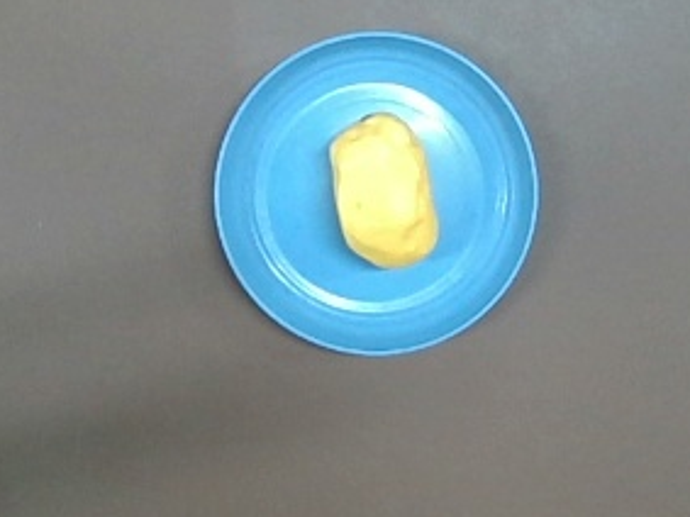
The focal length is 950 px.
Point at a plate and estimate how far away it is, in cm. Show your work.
Pixel: (345, 306)
Endpoints: (215, 193), (537, 193)
Apparent span = 537 − 215 = 322 px
Actual span ≈ 19.7 cm
Depth = focal length × actual span / apparent span = 950 × 19.7 / 322 = 58.1 cm
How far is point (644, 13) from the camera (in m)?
0.592
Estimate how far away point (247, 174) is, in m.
0.579
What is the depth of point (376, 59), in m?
0.577
